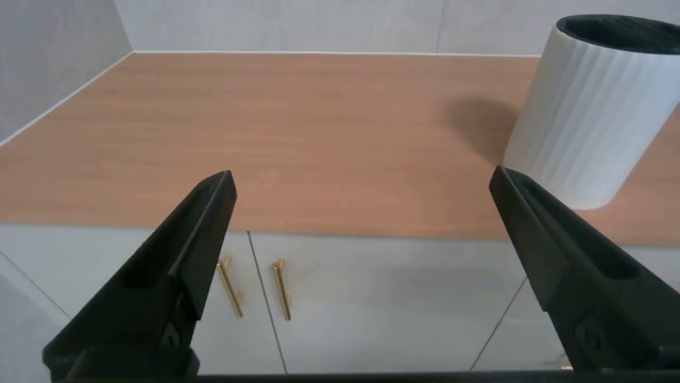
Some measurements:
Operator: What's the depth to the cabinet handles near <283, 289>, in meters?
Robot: 0.520 m
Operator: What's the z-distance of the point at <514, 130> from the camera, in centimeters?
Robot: 46.9 cm
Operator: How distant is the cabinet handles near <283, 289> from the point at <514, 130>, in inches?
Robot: 15.8 in
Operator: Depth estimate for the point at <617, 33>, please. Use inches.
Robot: 15.3 in
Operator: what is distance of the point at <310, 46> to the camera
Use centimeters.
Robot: 85.7 cm
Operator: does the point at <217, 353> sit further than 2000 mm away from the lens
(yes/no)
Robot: No
